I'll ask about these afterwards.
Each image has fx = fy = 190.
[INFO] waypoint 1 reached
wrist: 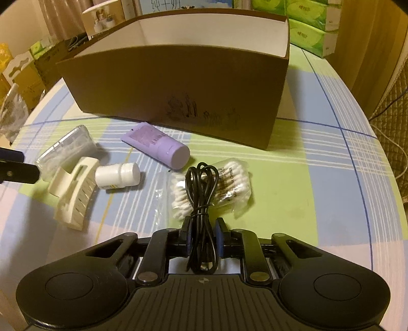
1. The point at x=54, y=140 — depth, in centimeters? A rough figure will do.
27
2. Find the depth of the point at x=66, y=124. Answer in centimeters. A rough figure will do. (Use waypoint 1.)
29
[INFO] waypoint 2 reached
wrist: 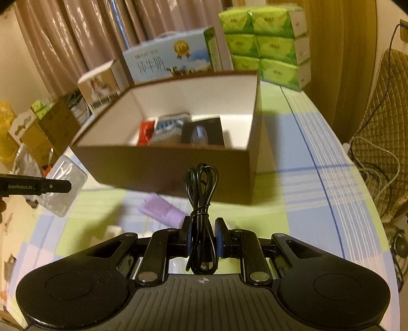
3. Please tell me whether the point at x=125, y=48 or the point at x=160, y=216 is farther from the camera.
point at x=125, y=48
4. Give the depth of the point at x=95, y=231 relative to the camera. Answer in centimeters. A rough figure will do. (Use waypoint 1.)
18
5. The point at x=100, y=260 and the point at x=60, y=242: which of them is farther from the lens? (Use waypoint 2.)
point at x=60, y=242
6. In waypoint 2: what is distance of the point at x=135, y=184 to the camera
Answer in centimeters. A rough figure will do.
33
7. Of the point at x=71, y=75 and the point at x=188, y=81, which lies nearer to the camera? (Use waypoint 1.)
point at x=188, y=81
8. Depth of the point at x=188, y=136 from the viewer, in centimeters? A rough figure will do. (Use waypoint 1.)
24
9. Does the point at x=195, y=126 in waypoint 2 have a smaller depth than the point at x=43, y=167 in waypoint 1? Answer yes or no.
no
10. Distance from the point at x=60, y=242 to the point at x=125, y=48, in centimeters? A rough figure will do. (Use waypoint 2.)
141
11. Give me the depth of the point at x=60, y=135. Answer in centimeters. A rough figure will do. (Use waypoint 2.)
103
